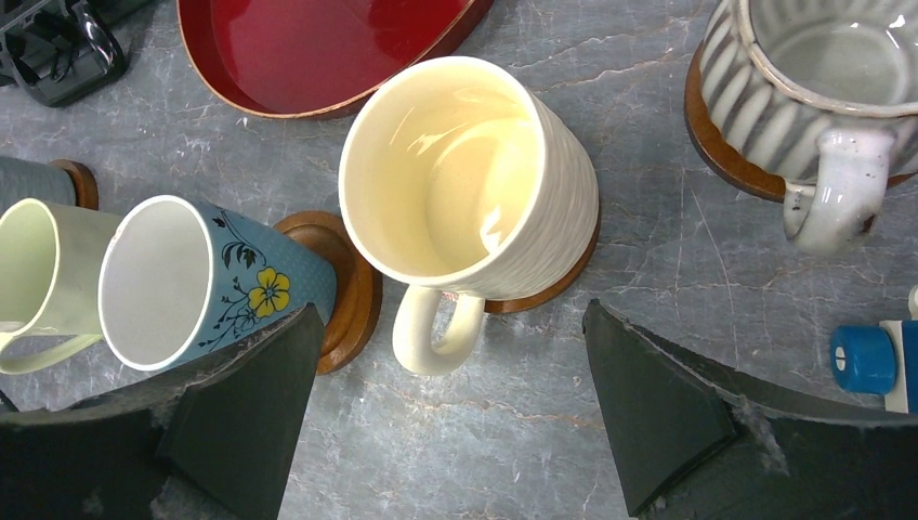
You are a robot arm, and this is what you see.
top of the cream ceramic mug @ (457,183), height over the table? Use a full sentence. The top of the cream ceramic mug @ (457,183) is 99 millimeters above the table.
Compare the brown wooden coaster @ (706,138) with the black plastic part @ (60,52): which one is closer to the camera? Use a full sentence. Between the black plastic part @ (60,52) and the brown wooden coaster @ (706,138), the nearer to the camera turns out to be the brown wooden coaster.
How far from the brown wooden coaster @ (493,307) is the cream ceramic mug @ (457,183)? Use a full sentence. The distance from the cream ceramic mug @ (457,183) to the brown wooden coaster @ (493,307) is 71 millimeters.
